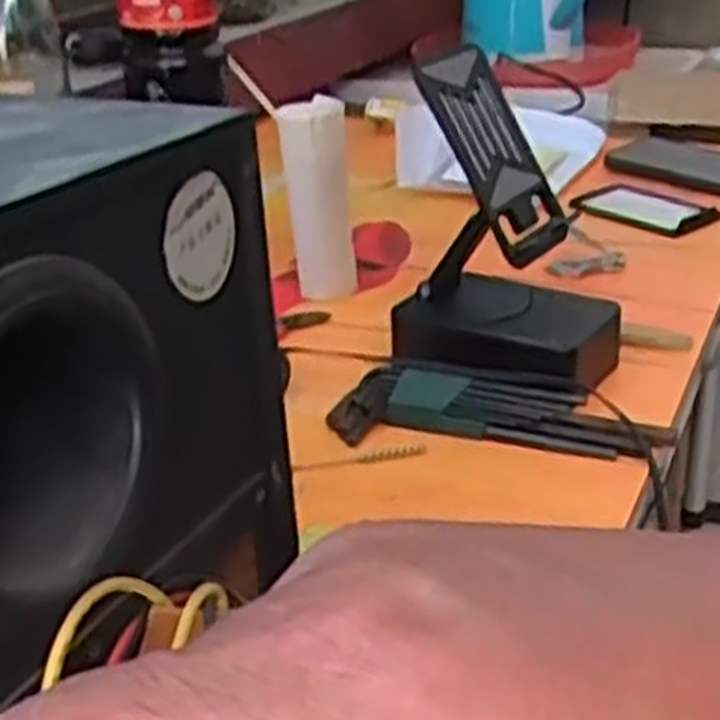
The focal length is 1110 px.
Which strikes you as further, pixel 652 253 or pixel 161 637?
pixel 652 253

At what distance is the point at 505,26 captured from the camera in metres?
1.55

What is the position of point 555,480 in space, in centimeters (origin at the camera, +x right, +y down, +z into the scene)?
(9.9, 6.1, 55.2)

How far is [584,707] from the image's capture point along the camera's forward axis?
0.12 meters

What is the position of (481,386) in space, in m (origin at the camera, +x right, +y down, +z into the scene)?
(0.066, 0.014, 0.596)

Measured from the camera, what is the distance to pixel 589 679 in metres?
0.12

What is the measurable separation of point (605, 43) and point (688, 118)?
1.586 ft

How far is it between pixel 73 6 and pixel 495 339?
667mm

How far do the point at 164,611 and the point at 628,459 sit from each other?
38.0cm

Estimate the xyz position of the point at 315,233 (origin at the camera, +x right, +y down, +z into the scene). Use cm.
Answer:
(-2.8, -8.3, 76.8)

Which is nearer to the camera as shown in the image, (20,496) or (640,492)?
(20,496)

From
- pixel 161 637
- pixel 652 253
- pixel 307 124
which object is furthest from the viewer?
pixel 652 253

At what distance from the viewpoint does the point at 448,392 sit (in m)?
0.60

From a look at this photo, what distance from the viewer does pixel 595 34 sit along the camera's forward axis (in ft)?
5.12

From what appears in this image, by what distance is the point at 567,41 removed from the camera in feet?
4.68

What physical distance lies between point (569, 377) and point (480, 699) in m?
0.48

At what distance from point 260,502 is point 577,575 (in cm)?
16.5

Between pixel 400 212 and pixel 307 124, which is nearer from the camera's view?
pixel 307 124

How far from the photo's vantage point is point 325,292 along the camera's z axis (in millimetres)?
789

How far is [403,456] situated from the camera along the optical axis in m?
0.58

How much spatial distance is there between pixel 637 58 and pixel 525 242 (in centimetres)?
102.9

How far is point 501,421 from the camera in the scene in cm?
58.8

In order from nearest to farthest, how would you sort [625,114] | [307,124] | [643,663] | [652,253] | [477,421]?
[643,663] < [477,421] < [307,124] < [652,253] < [625,114]
